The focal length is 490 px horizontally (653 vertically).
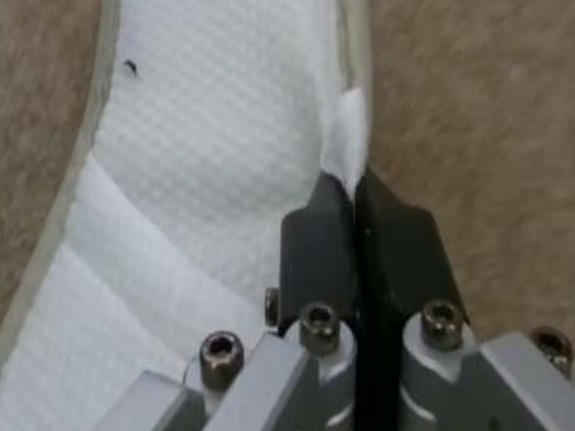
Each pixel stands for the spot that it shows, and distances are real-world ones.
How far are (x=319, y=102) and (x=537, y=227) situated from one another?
71mm

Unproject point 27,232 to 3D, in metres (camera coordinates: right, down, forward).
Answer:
(-0.092, 0.004, 0.176)

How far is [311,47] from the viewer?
0.539 feet

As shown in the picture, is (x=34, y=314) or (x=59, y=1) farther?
(x=59, y=1)

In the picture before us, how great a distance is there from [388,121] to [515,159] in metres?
0.040

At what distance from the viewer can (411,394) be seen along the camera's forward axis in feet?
0.299

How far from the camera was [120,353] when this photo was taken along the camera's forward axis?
153 mm

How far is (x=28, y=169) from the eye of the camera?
0.613 feet

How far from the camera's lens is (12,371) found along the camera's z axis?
15.8 cm

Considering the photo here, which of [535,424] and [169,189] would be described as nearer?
[535,424]

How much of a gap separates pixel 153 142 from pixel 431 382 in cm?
12.4

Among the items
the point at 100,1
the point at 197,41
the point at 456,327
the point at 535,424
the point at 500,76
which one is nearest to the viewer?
the point at 535,424

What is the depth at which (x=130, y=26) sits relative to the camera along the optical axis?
20.0 cm

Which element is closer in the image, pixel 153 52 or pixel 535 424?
pixel 535 424

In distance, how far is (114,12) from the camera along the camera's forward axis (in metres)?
0.206

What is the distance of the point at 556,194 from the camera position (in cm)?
13.8

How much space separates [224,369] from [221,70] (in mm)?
112

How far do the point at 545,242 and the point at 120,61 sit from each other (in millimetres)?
162

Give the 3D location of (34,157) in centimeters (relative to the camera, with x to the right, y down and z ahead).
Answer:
(-9.6, -1.7, 18.8)

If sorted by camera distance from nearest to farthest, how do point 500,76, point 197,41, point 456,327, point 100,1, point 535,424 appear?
point 535,424 < point 456,327 < point 500,76 < point 197,41 < point 100,1

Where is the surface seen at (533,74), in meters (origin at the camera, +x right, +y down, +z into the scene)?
(0.080, -0.035, 0.154)

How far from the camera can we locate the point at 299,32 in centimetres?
16.8

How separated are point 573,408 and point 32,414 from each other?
0.147 metres
